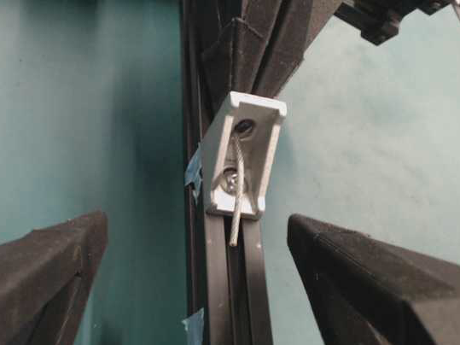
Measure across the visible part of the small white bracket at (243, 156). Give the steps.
True span: about 2.4 cm
Edges: (202, 147), (272, 163)
Apparent span = sqrt((272 - 202)^2 + (163 - 147)^2) = 72 px
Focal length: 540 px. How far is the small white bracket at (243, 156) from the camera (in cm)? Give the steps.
Depth = focal length * true span / apparent span = 540 * 2.4 / 72 = 18.0 cm
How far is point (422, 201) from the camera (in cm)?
26.2
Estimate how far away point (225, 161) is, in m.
0.18
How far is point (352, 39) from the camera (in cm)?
31.7
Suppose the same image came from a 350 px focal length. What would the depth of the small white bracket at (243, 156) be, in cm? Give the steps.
Depth = focal length * true span / apparent span = 350 * 2.4 / 72 = 11.7 cm
